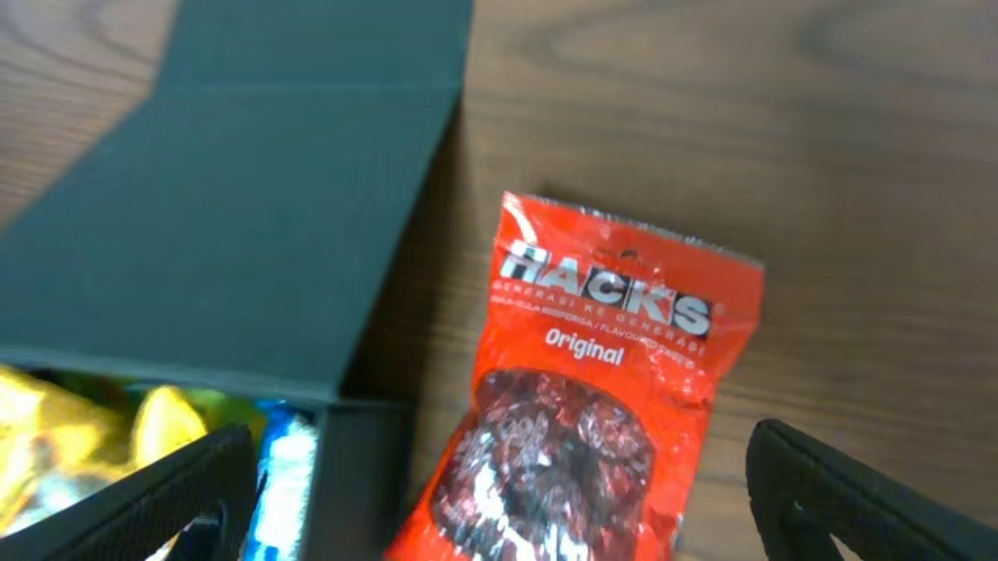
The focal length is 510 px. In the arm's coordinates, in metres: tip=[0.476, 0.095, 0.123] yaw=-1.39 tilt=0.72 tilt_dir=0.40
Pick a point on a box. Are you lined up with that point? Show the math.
Box: at (195, 257)
Where the gripper would land, going straight down: (545, 442)
Gap right in the picture ≈ -0.141 m
Gap up in the picture ≈ 0.070 m
Picture right, in the arm's axes = (cos(yaw), sin(yaw)) = (cos(-1.39), sin(-1.39)) = (0.180, -0.984)
Picture up, in the arm's axes = (-sin(yaw), cos(yaw)) = (0.984, 0.180)
Move = gap right × picture right + gap up × picture up = -0.141 × (0.180, -0.984) + 0.070 × (0.984, 0.180) = (0.044, 0.151) m
Goal = tip + move = (0.476, 0.095) + (0.044, 0.151) = (0.520, 0.246) m
Length of the move = √(0.044² + 0.151²) = 0.157 m
Lined up (within 0.02 m)? 0.157 ≥ 0.02, so no
